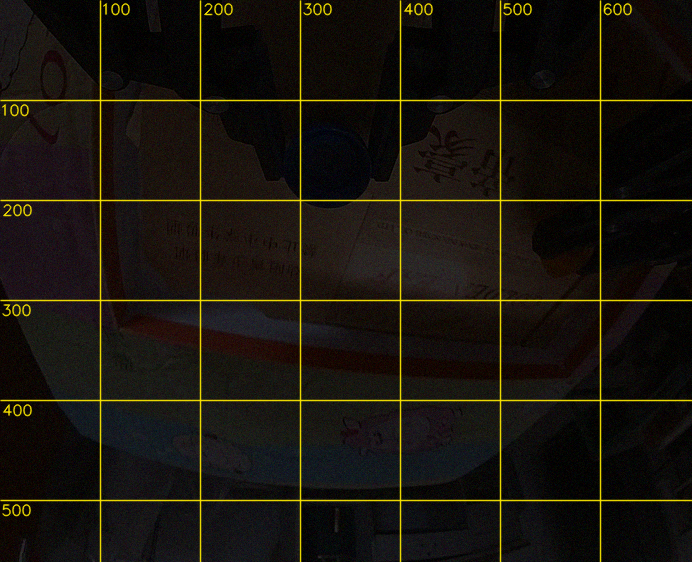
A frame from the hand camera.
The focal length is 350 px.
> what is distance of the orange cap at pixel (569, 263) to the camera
150mm
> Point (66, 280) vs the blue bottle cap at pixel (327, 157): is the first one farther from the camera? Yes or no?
Yes
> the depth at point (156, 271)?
161mm
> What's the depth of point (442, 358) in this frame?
202mm
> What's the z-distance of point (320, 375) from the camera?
237mm
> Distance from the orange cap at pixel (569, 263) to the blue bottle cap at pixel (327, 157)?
128mm
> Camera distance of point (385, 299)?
190mm
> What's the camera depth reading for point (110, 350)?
215mm
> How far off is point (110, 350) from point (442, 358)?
234mm
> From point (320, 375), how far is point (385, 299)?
83mm
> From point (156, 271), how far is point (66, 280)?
81mm
